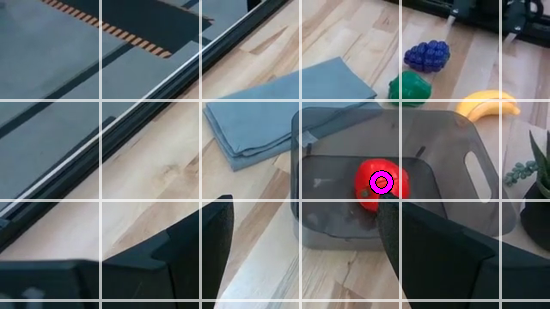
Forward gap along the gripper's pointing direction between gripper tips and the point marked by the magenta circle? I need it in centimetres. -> about 17.0 cm
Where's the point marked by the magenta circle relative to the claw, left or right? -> right
